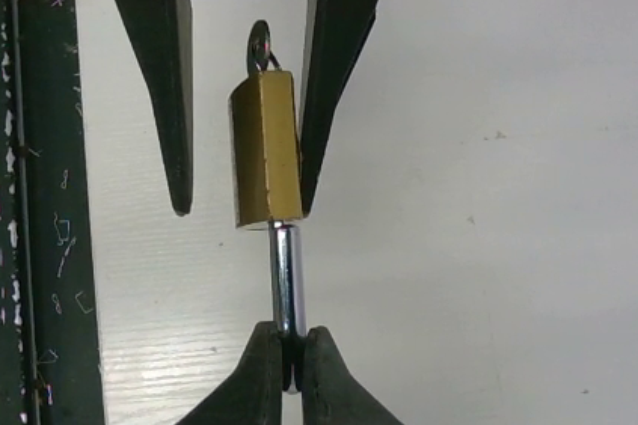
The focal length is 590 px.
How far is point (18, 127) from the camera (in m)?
0.37
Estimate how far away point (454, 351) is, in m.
0.37
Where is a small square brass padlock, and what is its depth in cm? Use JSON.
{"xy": [261, 101], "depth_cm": 15.4}
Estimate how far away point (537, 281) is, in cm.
37.6
